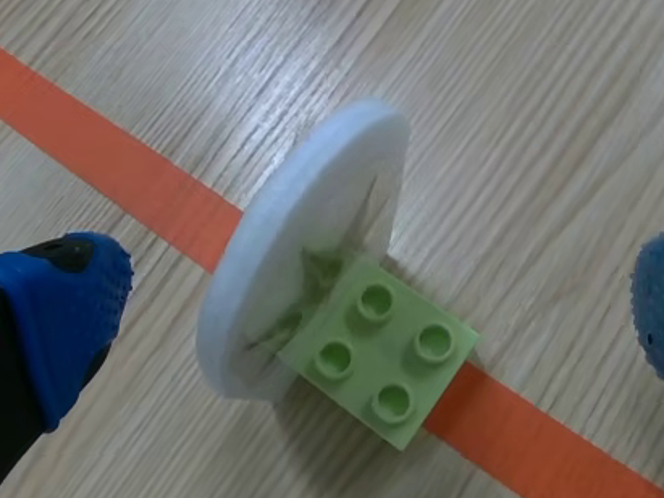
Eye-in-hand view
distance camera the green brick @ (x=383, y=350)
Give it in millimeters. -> 147 millimeters
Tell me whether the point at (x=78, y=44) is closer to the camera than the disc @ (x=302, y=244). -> no
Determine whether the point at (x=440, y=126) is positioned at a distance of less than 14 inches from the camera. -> yes
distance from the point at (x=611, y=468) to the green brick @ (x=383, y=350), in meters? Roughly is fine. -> 0.06 meters
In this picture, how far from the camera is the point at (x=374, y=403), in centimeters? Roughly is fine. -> 14 centimeters
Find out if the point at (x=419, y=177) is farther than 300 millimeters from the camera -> no
